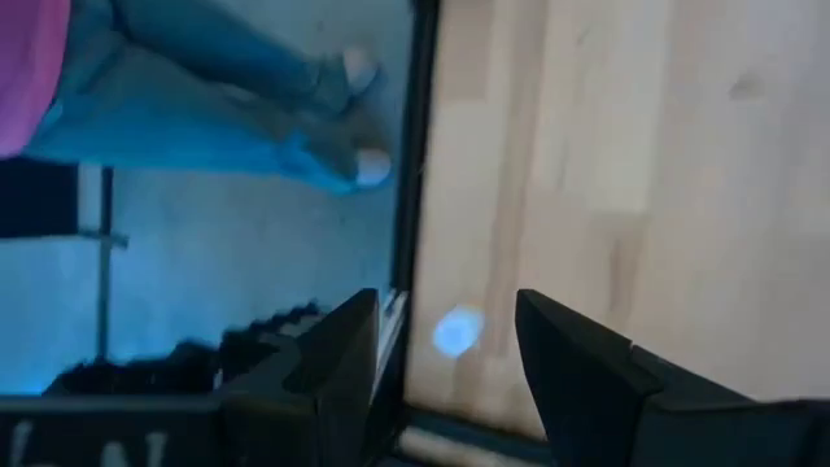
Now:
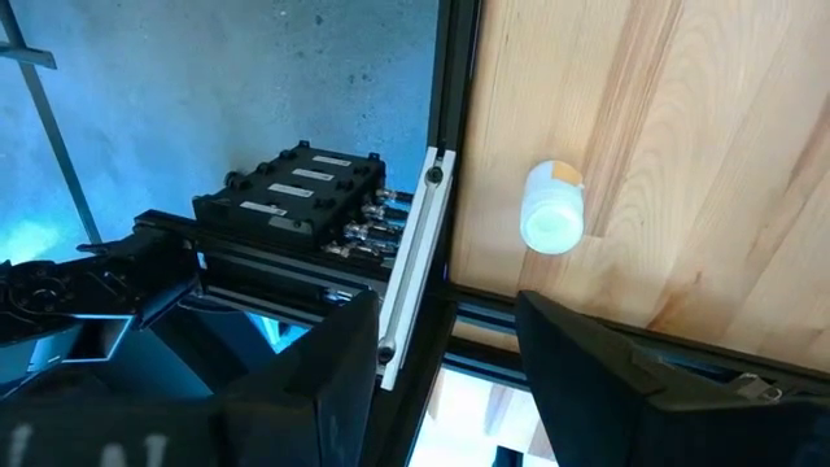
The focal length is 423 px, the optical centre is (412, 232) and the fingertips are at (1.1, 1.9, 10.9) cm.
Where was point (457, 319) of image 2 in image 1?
[406, 431]
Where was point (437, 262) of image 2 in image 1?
[391, 379]
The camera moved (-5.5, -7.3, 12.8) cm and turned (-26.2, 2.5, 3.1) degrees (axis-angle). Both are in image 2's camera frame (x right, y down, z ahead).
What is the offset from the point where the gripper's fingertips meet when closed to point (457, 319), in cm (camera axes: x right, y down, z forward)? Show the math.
Match in image 1: (406, 431)
Lens distortion: small
With the camera's turn undone = (406, 431) rotated by (26.2, -2.5, -3.1) degrees = (393, 225)
Shift in y = 225 − 319 = -94 px
Pixels from centre = 225 − 232 = -7 px
Depth = (focal length × move down − pixels from centre × move ahead) ÷ shift = (423 × (-7.3) − (-7) × 12.8) ÷ (-94) = (-3087.9 − (-89.6)) ÷ (-94) = -2998.3 ÷ (-94) = 31.9 cm
Right of the camera = (x − centre x) × depth ÷ focal length = (457 − 412) × 31.9 ÷ 423 = 3.4 cm
Down from the camera = (y − centre y) × depth ÷ focal length = (319 − 232) × 31.9 ÷ 423 = 6.6 cm
From the fingertips = (right, down, depth) − fingertips = (3.4, 6.6, 31.9) − (1.1, 1.9, 10.9) = (2.3, 4.7, 21.0) cm
Would the fingertips close on that exact spot? no
